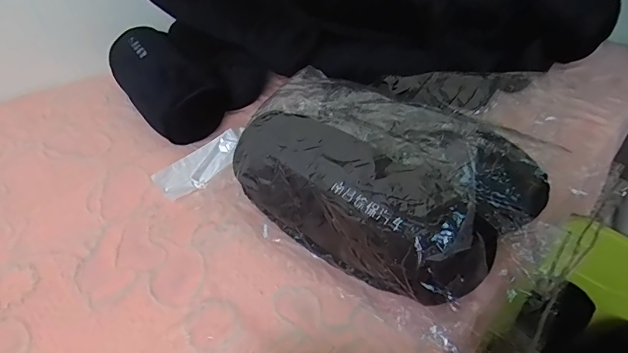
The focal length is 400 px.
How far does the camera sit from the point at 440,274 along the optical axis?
34.6 centimetres

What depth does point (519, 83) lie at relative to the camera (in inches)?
19.28

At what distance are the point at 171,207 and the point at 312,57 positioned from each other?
1.254ft

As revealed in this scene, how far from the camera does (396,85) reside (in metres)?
0.560

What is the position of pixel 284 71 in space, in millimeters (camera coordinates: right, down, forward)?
(-54, -192, 742)

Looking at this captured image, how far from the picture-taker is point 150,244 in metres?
0.477

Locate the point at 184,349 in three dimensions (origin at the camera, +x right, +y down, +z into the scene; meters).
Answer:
(-0.120, 0.161, 0.376)

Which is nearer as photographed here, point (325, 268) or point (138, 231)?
point (325, 268)

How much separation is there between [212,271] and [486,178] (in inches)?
12.75

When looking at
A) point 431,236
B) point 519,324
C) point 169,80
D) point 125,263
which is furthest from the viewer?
point 169,80

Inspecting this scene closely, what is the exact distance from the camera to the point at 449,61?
0.736 meters

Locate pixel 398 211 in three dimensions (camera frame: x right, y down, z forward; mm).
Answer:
(78, 32, 371)

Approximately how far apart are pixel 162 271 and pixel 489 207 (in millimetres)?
369

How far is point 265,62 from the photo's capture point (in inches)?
28.79

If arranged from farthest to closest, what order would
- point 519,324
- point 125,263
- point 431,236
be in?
point 125,263 > point 519,324 > point 431,236

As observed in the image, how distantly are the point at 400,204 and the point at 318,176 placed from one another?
3.83 inches

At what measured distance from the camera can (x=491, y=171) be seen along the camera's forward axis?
17.79 inches

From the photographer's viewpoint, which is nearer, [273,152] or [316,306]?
[316,306]

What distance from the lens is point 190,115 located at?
62.0cm

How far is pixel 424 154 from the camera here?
47.0 centimetres

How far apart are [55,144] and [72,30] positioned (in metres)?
0.396

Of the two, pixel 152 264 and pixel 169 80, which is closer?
pixel 152 264

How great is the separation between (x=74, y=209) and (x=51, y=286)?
0.394ft
